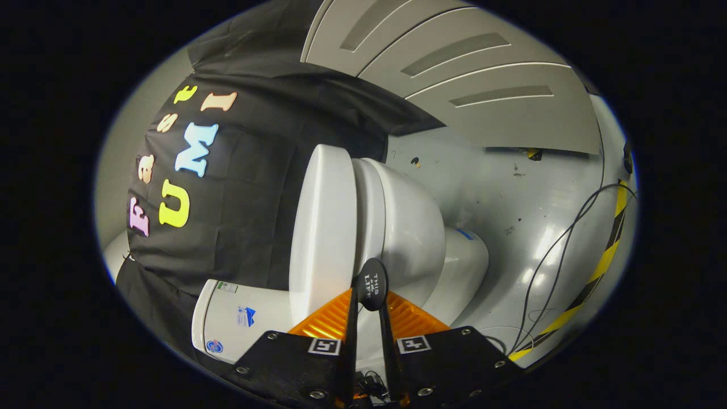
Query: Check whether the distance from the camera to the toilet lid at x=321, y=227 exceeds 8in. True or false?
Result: false
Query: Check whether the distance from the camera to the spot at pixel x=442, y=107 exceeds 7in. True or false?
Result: true
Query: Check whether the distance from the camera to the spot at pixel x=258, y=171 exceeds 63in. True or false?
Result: false
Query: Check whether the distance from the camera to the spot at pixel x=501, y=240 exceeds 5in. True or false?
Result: true
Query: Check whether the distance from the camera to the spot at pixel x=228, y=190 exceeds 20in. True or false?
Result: true
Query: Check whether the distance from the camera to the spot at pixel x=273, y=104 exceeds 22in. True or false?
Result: true
